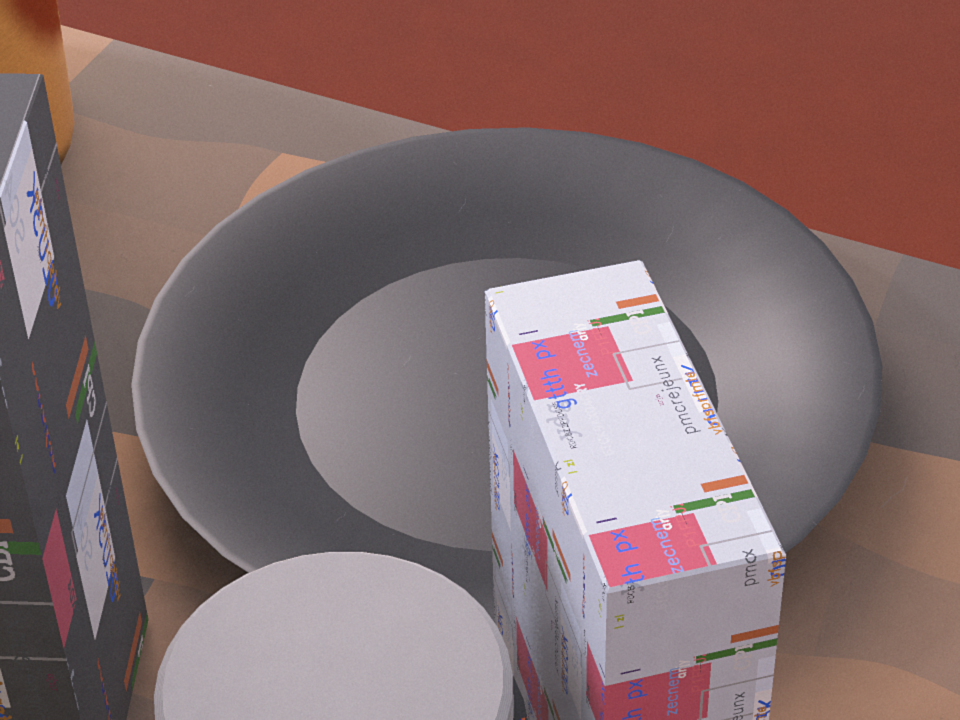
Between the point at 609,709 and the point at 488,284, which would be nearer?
the point at 609,709

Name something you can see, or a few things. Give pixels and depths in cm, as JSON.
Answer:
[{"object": "plate", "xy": [379, 340], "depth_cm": 75.4}]

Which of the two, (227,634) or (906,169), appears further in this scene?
(906,169)

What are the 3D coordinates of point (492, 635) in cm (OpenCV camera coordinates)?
(0.3, 6.0, 47.8)

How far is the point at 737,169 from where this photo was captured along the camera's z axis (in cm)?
214.9

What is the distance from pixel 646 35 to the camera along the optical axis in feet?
7.605

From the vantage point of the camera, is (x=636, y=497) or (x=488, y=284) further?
(x=488, y=284)

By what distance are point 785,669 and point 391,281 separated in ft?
0.692

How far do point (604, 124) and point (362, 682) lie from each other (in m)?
1.770

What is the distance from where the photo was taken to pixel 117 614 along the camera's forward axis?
0.627 metres

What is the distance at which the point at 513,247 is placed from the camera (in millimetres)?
786

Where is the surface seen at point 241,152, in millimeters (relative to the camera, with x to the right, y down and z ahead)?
(-91, -79, 840)

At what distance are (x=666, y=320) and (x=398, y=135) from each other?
36.1 cm

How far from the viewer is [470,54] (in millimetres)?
2301

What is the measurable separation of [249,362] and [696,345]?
15.1 centimetres

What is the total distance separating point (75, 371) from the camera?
22.49 inches

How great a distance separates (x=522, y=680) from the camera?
0.564 meters

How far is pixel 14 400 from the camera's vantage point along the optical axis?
20.23 inches
